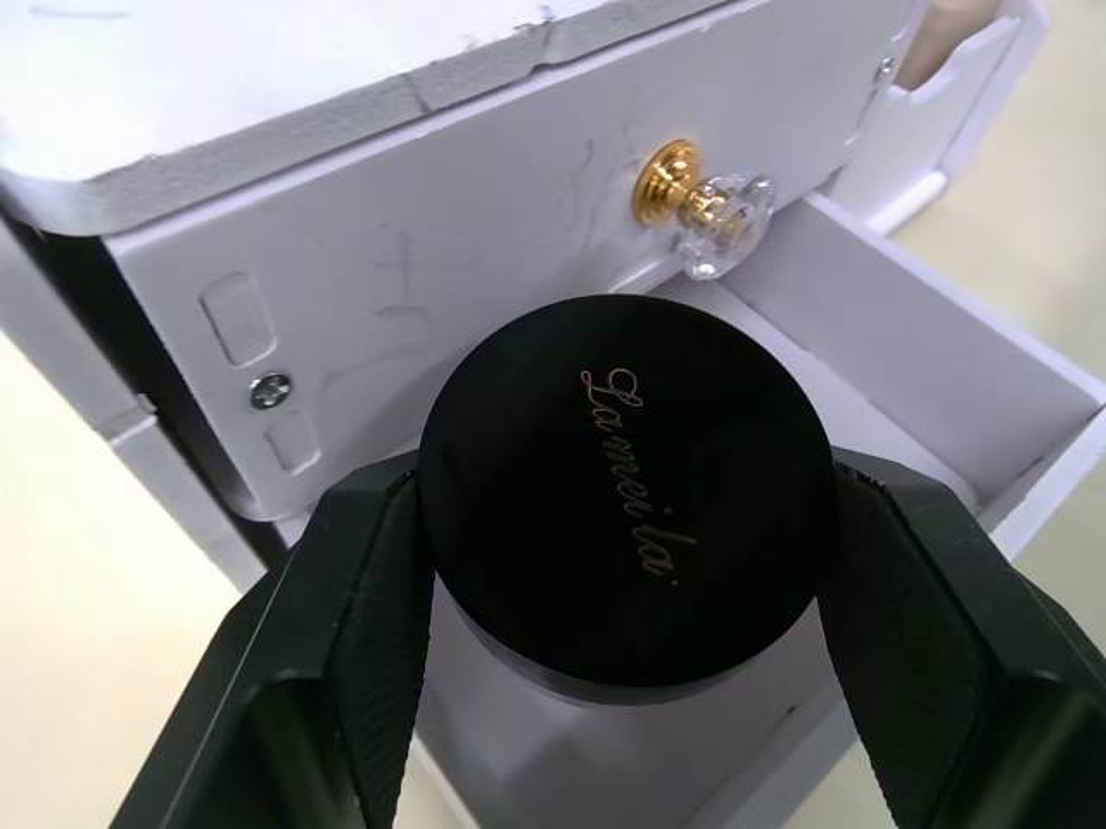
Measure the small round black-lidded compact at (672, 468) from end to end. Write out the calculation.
Real size ≈ 5.1 cm
Edges: (446, 586), (806, 399)
Apparent size = √((806 − 446)² + (586 − 399)²) = 406 px
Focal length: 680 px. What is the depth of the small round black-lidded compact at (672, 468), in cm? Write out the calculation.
Depth = focal length × real size ÷ apparent size = 680 × 5.1 ÷ 406 = 8.5 cm
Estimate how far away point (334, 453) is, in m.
0.10
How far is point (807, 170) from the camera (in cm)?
14.9
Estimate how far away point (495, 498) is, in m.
0.08
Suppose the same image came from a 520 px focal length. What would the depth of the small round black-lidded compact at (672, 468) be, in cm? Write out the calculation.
Depth = focal length × real size ÷ apparent size = 520 × 5.1 ÷ 406 = 6.5 cm
